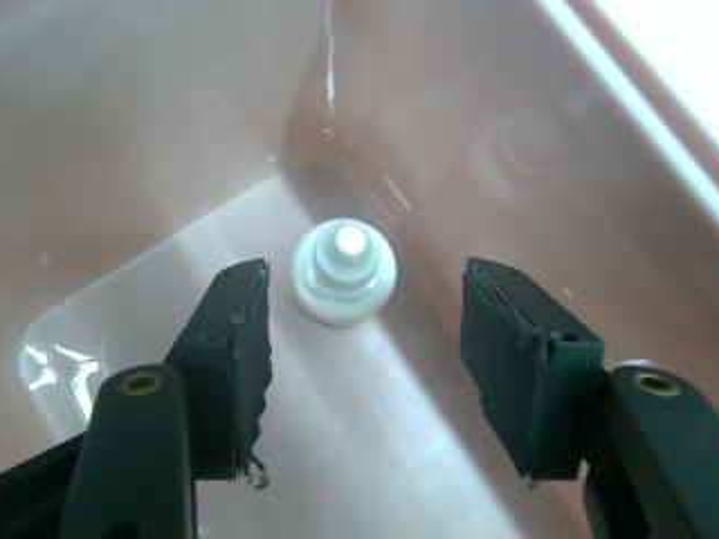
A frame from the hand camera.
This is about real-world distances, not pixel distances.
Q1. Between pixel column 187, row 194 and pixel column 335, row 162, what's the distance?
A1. ~5.9 centimeters

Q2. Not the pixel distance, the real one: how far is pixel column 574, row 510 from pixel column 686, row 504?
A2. ~15.1 centimeters

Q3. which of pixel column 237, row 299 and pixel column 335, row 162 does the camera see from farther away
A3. pixel column 335, row 162

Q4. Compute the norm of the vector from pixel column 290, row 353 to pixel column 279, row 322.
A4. ~1.3 centimeters

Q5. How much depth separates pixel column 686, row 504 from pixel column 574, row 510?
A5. ~13.0 centimeters

